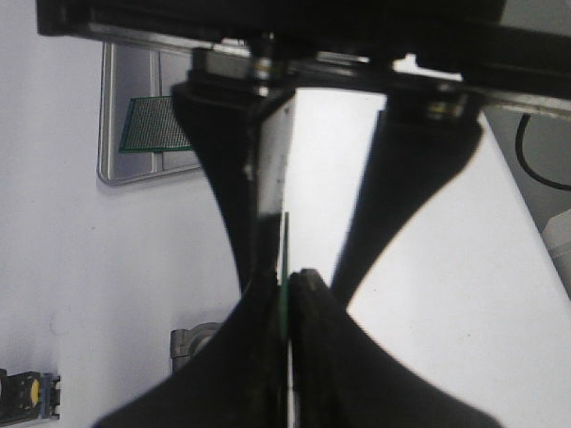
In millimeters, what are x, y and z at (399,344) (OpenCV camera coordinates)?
(74, 85, 310)

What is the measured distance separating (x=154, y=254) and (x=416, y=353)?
19.9 cm

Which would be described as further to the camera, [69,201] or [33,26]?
[33,26]

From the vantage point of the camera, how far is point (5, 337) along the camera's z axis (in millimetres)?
338

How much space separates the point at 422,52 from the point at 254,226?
74 mm

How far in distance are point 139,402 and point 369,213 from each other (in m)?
0.083

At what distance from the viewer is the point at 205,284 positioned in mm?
339

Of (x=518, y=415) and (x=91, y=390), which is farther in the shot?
(x=91, y=390)

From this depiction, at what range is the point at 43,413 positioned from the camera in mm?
300

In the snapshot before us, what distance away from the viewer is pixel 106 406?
31.2 cm

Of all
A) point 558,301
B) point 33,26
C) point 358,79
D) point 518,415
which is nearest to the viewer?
point 358,79

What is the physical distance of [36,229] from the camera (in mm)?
373

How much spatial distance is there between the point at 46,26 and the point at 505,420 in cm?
30.9

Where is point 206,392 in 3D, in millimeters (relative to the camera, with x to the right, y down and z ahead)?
(-11, 24, 64)

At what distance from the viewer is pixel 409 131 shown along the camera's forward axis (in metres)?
0.116

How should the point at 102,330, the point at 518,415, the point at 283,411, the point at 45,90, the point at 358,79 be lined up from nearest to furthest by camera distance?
the point at 283,411 → the point at 358,79 → the point at 518,415 → the point at 102,330 → the point at 45,90

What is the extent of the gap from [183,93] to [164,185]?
0.834 ft

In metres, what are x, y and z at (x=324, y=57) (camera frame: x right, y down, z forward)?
(0.010, -0.040, 0.118)

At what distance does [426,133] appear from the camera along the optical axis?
0.118 metres

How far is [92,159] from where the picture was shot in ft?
1.294

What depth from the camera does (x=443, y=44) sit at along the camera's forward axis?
0.101 meters

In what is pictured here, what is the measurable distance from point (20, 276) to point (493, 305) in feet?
1.122

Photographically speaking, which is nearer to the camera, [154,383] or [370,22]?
[370,22]
